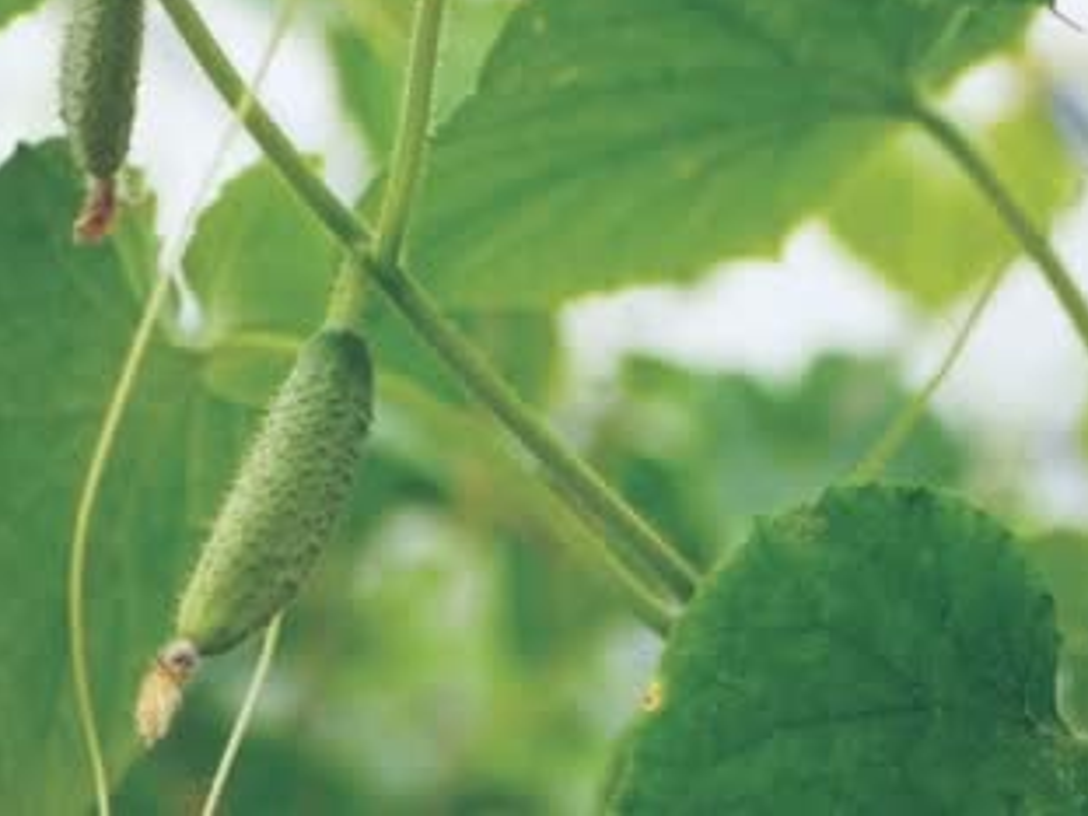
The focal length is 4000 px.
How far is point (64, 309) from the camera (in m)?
0.71
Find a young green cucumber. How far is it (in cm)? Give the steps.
Pixel: (271, 516)
Edge pixels: (152, 744), (362, 341)
Span in pixels = sqrt((362 - 152)^2 + (744 - 341)^2) = 454 px
Actual span ≈ 6.3 cm
Distance = focal length * actual span / span in pixels = 4000 * 6.3 / 454 = 55.5 cm
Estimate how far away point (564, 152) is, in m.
0.77
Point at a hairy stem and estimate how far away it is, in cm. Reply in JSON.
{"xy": [418, 82], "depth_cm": 60.0}
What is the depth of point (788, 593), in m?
0.57
